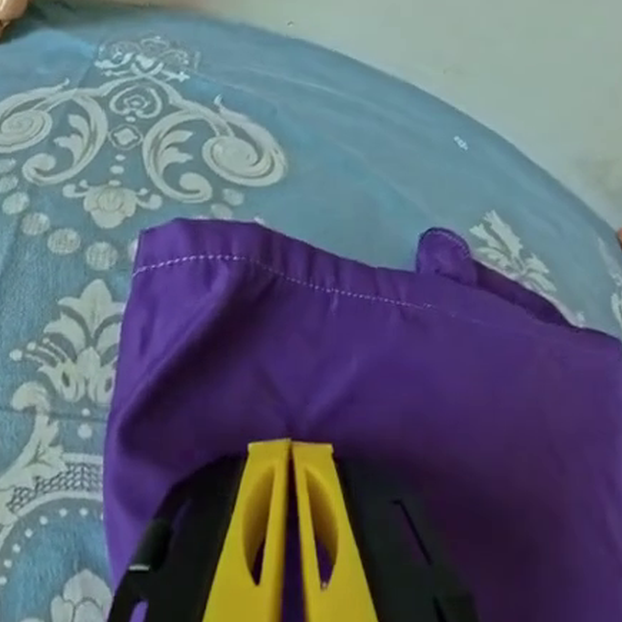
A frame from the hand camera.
- pixel (55, 516) distance from viewpoint: 5.4 inches
- estimated depth of pixel (35, 516): 5.3 inches
- larger camera distance pixel (57, 328) or pixel (0, 565): Pixel (57, 328)
